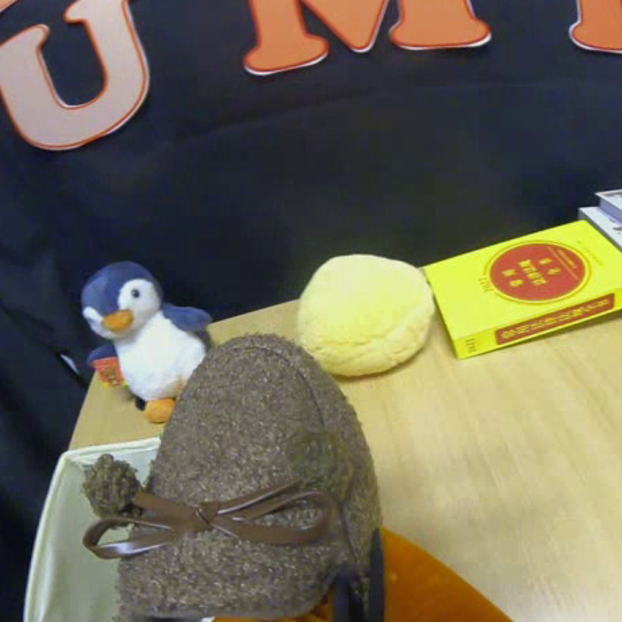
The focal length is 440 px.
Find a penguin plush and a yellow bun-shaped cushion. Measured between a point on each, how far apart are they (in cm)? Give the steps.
Penguin plush: at (153, 333), depth: about 51.0 cm
Yellow bun-shaped cushion: at (364, 323), depth: about 48.2 cm
Gap in the image plane: about 26.2 cm
Depth gap = 51.0 - 48.2 = 2.8 cm
Distance = sqrt(gap in the image plane^2 + depth gap^2) = sqrt(26.2^2 + 2.8^2) = 26.3 cm
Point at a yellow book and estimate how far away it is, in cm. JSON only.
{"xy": [549, 279], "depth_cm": 53.3}
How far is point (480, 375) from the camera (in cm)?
51.4
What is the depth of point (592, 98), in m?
0.548
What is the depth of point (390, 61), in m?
0.500
